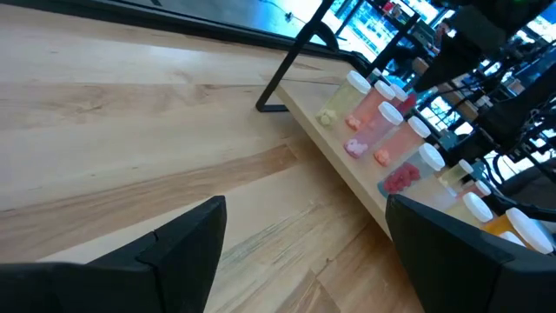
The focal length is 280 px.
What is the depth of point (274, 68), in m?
0.441
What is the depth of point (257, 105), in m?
0.340
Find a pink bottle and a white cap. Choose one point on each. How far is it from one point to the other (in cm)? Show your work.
Pink bottle: at (387, 120), depth ≈ 26.9 cm
White cap: at (429, 153), depth ≈ 25.6 cm
Gap across the image ≈ 4.7 cm
Depth gap = 26.9 − 25.6 = 1.3 cm
Straight-line distance = √(gap across the image² + depth gap²) = √(4.7² + 1.3²) = 4.9 cm
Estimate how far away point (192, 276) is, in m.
0.076
